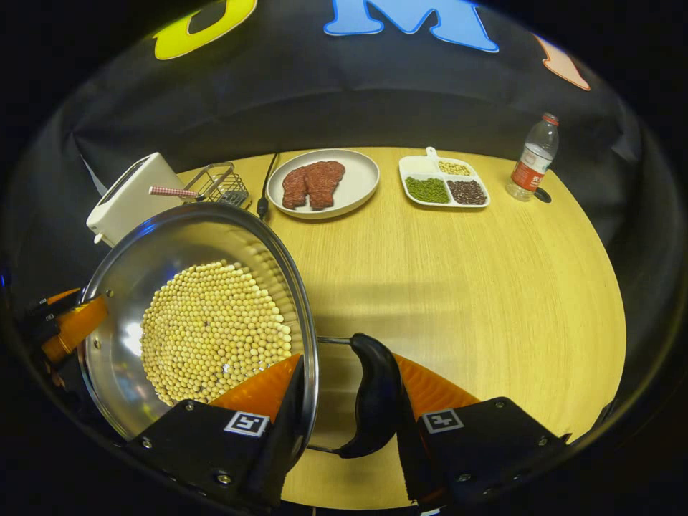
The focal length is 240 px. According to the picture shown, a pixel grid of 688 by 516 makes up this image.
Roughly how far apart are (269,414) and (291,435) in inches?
0.71

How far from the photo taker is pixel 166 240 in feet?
0.593

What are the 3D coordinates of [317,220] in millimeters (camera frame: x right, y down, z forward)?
(-43, -69, 366)

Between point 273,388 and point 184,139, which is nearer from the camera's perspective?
point 273,388

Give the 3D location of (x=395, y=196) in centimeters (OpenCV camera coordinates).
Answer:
(9.0, -12.1, 37.7)

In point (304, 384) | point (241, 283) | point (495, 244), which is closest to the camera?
point (304, 384)

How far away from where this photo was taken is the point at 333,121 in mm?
427

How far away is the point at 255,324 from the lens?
17.2 centimetres

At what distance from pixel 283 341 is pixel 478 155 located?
60.2 centimetres

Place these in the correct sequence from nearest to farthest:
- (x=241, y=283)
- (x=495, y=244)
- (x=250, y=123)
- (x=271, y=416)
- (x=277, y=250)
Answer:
(x=271, y=416) < (x=277, y=250) < (x=241, y=283) < (x=495, y=244) < (x=250, y=123)

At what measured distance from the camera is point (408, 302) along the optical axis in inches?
10.70

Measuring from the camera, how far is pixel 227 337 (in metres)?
0.167

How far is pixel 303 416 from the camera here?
0.282 feet

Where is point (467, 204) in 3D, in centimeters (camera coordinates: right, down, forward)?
(20.8, -10.3, 33.7)

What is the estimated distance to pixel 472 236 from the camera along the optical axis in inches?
12.33

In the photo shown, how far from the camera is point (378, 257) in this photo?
313 millimetres

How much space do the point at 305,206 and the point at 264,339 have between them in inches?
10.81

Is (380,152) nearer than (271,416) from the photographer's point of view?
No

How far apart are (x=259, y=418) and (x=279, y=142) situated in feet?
1.976

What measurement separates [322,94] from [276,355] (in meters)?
0.507

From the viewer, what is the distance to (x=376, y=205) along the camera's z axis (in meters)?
0.370

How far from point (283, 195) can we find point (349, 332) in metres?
0.288
